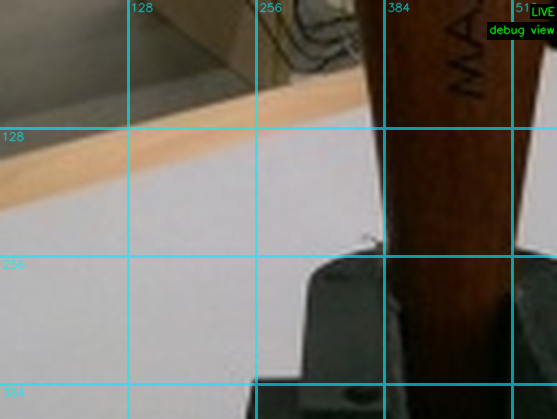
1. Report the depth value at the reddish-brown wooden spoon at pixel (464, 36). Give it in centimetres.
8cm
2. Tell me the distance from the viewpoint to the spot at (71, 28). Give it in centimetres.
244cm
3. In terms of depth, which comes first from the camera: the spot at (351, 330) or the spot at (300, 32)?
The spot at (351, 330)
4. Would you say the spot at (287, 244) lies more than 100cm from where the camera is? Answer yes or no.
No
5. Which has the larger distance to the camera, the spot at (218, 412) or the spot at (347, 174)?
The spot at (347, 174)
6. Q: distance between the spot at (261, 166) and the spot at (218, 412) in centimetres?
20cm
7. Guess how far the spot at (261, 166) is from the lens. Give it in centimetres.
55cm
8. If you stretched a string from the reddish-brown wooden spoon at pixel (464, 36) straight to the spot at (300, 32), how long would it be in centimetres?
208cm
